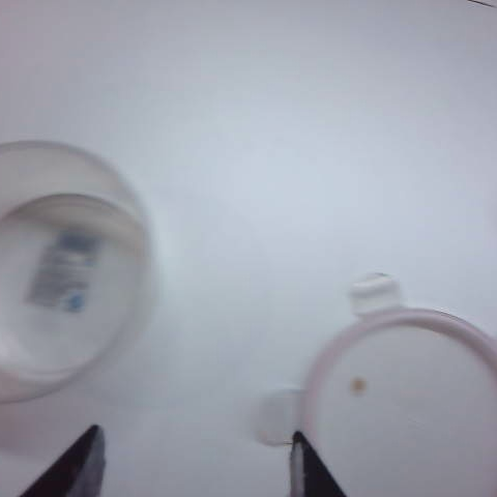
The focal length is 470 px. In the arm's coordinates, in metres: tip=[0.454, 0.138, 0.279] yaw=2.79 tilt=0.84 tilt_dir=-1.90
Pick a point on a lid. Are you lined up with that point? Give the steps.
Lid: pixel (416, 409)
Spot straight below the gripper: (237, 399)
Gap right in the picture ≈ 0.123 m
Gap up in the picture ≈ -0.003 m
Picture right, in the arm's axes = (cos(yaw), sin(yaw)) = (cos(2.79), sin(2.79)) = (-0.939, 0.344)
Picture up, in the arm's axes = (-sin(yaw), cos(yaw)) = (-0.344, -0.939)
Move = gap right · picture right + gap up · picture up = 0.123 · (-0.939, 0.344) + (-0.003) · (-0.344, -0.939) = (-0.114, 0.045) m
New position = tip + move = (0.454, 0.138) + (-0.114, 0.045) = (0.340, 0.183) m
Distance to move = √((-0.114)² + 0.045²) = 0.123 m
Lined up (within 0.02 m)? 0.123 ≥ 0.02, so no
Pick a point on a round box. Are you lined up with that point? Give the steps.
Round box: pixel (27, 268)
Spot straight below the gripper: (237, 399)
Gap right in the picture ≈ -0.155 m
Gap up in the picture ≈ 0.088 m
Picture right, in the arm's axes = (cos(yaw), sin(yaw)) = (cos(2.79), sin(2.79)) = (-0.939, 0.344)
Picture up, in the arm's axes = (-sin(yaw), cos(yaw)) = (-0.344, -0.939)
Move = gap right · picture right + gap up · picture up = -0.155 · (-0.939, 0.344) + 0.088 · (-0.344, -0.939) = (0.115, -0.136) m
New position = tip + move = (0.454, 0.138) + (0.115, -0.136) = (0.569, 0.002) m
Distance to move = √(0.115² + (-0.136)²) = 0.178 m
Lined up (within 0.02 m)? 0.178 ≥ 0.02, so no
